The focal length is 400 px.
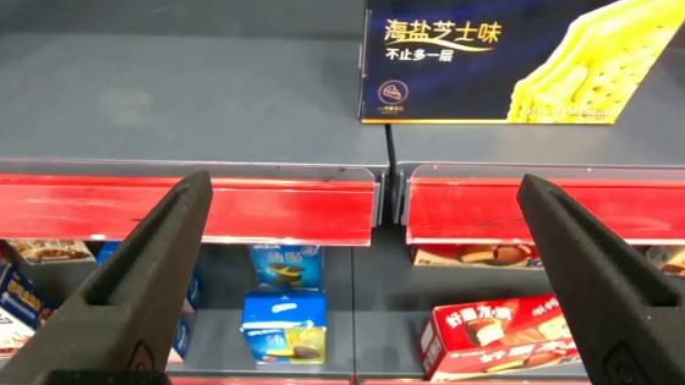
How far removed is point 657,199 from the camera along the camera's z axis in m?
0.226

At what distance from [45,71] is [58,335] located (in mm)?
281

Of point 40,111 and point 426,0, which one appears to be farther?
point 40,111

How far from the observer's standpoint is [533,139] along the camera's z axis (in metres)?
0.240

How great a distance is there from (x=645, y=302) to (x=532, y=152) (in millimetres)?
167

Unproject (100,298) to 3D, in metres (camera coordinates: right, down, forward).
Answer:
(-0.047, 0.021, 0.077)

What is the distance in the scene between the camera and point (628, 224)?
0.232 metres

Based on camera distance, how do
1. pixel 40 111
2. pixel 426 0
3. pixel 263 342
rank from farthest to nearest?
pixel 263 342 > pixel 40 111 > pixel 426 0

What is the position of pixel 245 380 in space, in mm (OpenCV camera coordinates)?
(-129, 251, 525)

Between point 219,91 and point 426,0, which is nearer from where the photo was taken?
point 426,0

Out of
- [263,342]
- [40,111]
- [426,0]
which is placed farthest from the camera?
[263,342]

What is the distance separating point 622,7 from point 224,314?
552 mm

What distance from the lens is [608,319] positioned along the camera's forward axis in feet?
0.271

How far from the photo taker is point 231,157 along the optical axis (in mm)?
227

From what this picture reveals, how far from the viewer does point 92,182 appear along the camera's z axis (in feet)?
0.726

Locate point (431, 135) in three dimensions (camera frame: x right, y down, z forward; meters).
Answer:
(0.053, -0.035, 0.241)

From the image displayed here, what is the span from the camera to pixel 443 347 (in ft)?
1.523

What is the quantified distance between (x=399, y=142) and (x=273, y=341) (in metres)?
0.338

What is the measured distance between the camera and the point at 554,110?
0.241 meters

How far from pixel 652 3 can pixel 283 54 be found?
217mm

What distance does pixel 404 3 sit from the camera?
0.193m

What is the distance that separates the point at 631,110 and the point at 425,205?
0.515 ft

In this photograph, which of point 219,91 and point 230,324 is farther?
point 230,324
